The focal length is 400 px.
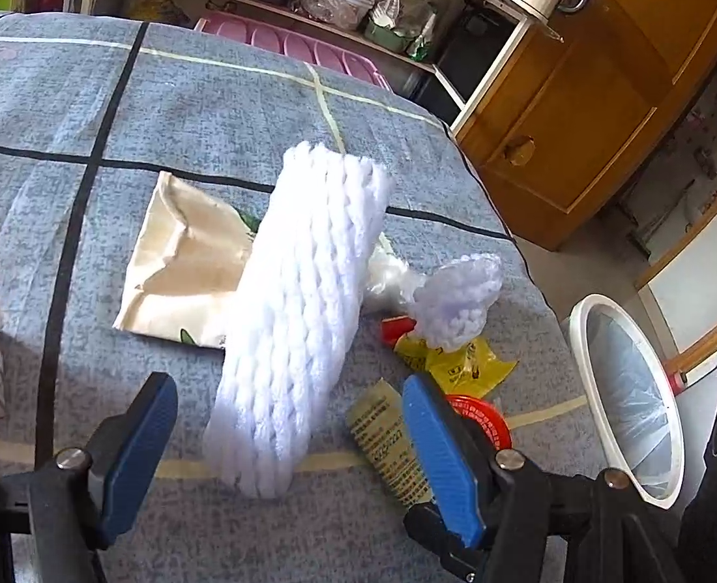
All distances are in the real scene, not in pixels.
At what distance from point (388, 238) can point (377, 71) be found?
38.79 inches

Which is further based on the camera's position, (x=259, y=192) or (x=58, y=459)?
(x=259, y=192)

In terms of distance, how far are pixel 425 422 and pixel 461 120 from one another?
105.1 centimetres

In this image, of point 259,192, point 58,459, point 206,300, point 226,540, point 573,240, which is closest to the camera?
point 58,459

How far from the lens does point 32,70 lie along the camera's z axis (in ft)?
0.593

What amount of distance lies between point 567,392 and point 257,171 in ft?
0.841

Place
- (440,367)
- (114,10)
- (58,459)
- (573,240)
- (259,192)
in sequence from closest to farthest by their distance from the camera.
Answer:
(58,459)
(440,367)
(259,192)
(114,10)
(573,240)

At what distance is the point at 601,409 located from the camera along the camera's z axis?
0.867ft

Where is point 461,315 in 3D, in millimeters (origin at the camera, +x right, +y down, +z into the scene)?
(40, 9, 150)

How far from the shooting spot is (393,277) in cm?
19.2

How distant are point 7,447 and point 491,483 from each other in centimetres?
14.4

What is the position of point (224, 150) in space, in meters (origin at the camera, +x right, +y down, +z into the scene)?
(-0.080, -0.086, 0.224)

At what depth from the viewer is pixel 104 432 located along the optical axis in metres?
0.074

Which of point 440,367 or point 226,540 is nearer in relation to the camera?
point 226,540

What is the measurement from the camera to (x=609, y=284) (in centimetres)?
195.4

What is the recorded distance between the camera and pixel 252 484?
10.9 centimetres

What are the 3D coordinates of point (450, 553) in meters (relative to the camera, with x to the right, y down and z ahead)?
(0.038, 0.095, 0.123)

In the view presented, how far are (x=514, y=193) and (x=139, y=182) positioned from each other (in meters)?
1.424

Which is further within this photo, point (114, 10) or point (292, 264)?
point (114, 10)

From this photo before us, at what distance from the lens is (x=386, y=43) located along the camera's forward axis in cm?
102.8

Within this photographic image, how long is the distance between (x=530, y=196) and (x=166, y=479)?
1.533 metres

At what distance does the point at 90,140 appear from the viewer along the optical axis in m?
0.177

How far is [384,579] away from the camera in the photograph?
0.129 meters
